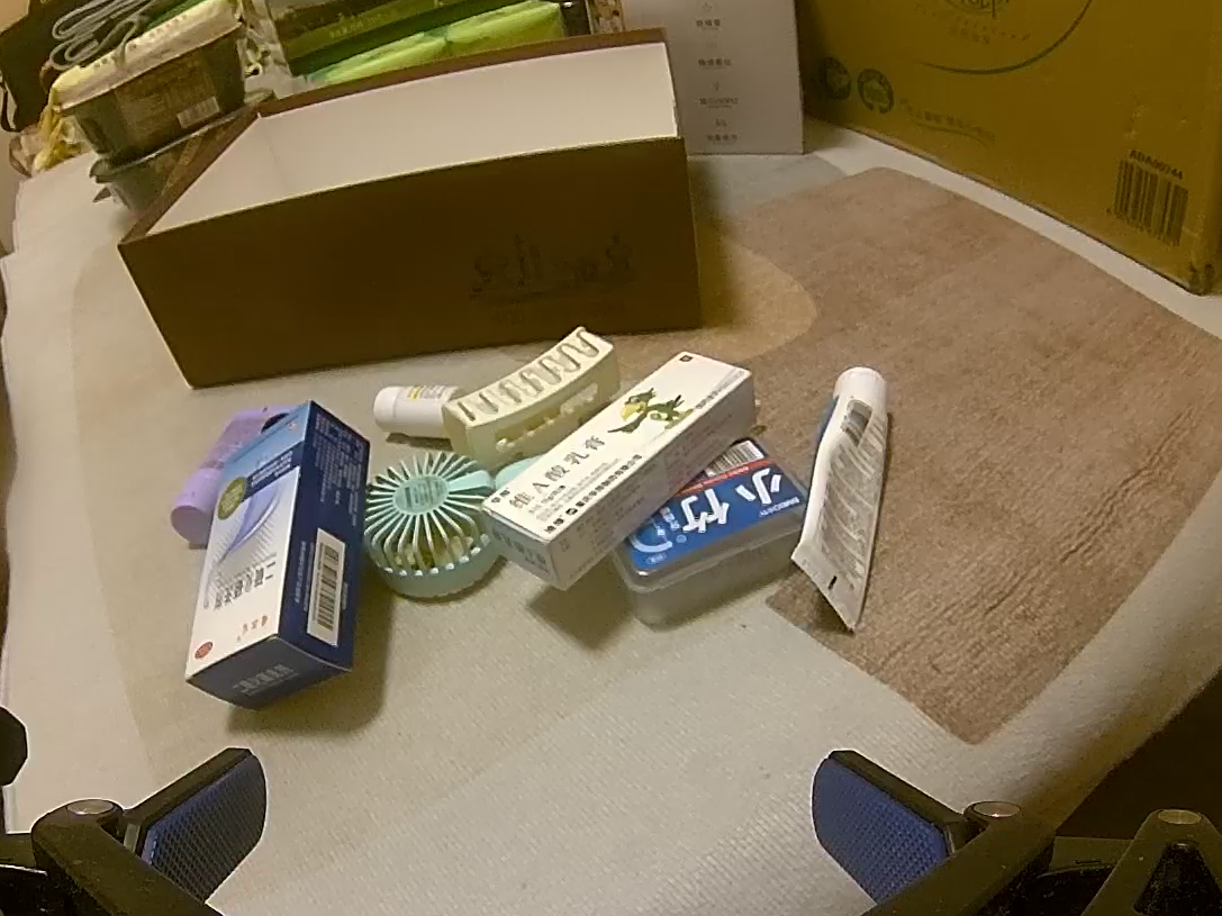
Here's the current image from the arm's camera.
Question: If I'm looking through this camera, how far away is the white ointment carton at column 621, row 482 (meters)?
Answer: 0.316 meters

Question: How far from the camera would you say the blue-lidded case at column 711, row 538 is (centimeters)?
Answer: 32.6 centimeters

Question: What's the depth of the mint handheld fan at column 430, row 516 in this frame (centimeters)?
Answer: 36.0 centimeters

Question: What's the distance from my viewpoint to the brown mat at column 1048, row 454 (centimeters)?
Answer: 35.4 centimeters

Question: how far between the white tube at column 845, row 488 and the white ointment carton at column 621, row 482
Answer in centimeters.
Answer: 10.2 centimeters

